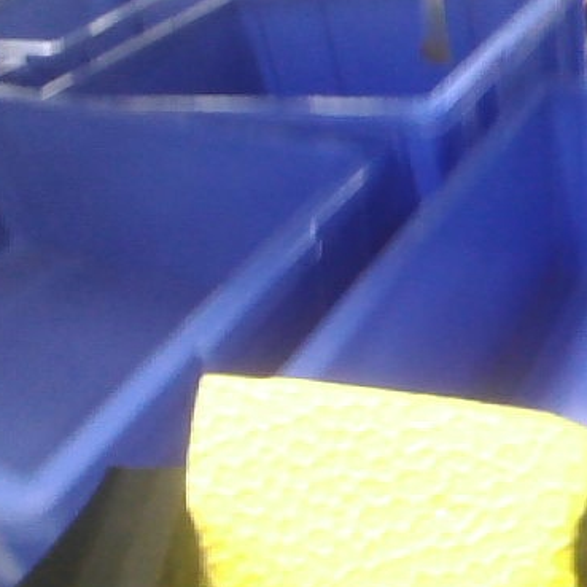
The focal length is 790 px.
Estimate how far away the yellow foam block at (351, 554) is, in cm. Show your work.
Physical size: about 5.5 cm
Endpoints: (172, 541), (576, 571)
Size in the image = sqrt((576 - 172)^2 + (571 - 541)^2) = 405 px
Distance from the camera = focal length * physical size / size in the image = 790 * 5.5 / 405 = 10.7 cm
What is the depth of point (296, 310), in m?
0.50
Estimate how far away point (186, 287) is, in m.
0.74
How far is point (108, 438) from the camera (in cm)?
38.0
